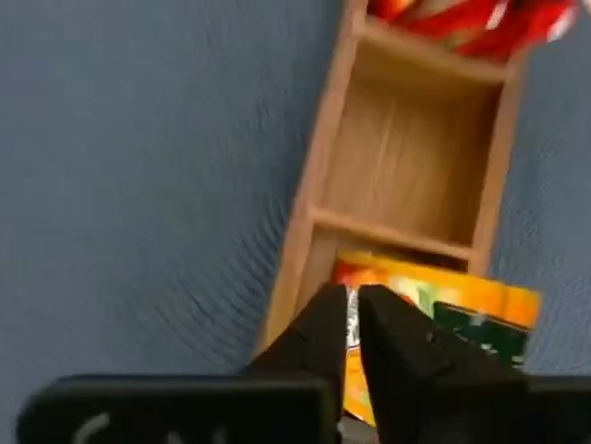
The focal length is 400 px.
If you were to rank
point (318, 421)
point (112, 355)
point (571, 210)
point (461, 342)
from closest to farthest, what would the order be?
1. point (318, 421)
2. point (461, 342)
3. point (112, 355)
4. point (571, 210)

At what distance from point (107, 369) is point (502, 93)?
20.8 cm

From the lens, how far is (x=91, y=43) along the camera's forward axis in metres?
0.19

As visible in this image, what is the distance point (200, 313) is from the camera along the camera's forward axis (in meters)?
0.19

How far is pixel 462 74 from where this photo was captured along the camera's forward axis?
16.2 cm

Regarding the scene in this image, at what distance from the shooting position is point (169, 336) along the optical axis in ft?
0.60

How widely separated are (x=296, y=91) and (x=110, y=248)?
11.6cm

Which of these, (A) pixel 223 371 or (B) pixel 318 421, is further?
(A) pixel 223 371

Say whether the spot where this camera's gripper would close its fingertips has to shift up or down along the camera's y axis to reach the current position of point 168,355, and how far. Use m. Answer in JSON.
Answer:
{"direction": "down", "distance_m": 0.042}

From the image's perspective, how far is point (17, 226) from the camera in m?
0.18

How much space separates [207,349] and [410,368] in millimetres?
142

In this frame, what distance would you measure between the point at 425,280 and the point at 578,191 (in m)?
0.14

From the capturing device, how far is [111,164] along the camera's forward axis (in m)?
0.19

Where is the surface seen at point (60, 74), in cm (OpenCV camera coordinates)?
(-10.9, -6.9, 18.8)

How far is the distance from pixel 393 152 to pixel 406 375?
147 mm

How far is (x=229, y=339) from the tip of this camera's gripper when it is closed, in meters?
0.10

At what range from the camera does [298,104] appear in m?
0.20

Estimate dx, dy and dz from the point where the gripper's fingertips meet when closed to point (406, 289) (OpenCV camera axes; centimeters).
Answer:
(2.2, 0.3, 2.2)

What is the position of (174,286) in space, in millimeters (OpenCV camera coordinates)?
(-56, 30, 186)

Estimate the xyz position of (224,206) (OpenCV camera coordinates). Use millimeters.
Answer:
(-34, -7, 191)

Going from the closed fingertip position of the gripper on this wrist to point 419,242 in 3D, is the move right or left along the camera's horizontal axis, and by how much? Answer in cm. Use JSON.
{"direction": "right", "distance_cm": 3.3}

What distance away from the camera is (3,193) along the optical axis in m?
0.18

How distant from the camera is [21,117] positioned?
185 millimetres

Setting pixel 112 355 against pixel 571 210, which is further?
pixel 571 210

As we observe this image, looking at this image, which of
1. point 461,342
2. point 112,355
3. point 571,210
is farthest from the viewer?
point 571,210

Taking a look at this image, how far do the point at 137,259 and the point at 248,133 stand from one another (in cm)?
7.9
